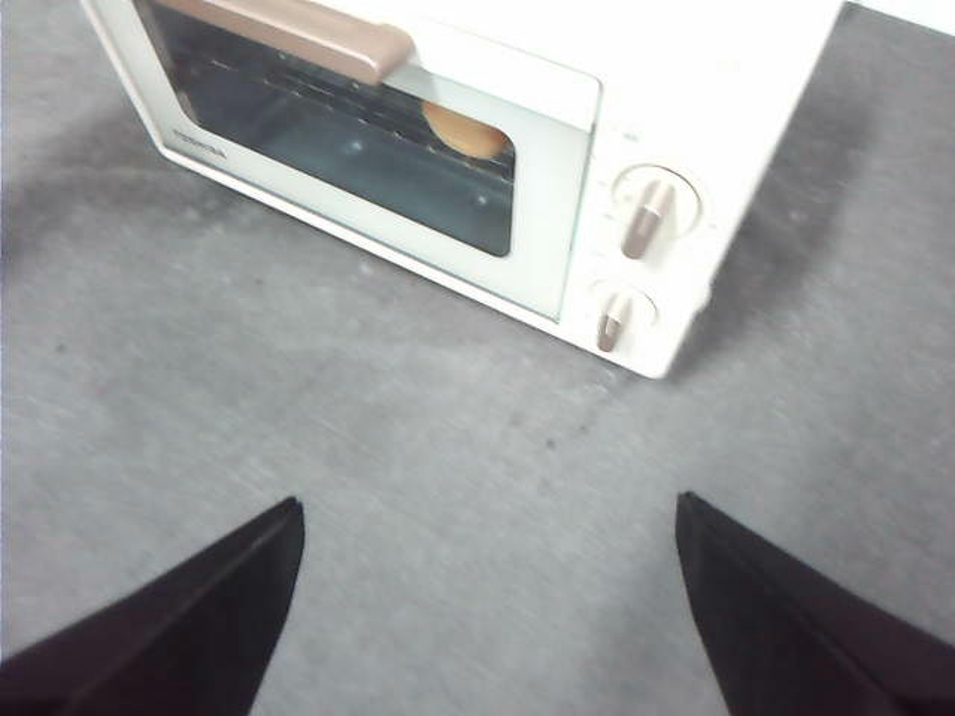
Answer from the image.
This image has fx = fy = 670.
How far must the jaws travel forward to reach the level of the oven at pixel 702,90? About 0.149 m
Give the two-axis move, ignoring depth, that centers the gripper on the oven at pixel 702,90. Right: 0.073 m, then up: 0.073 m
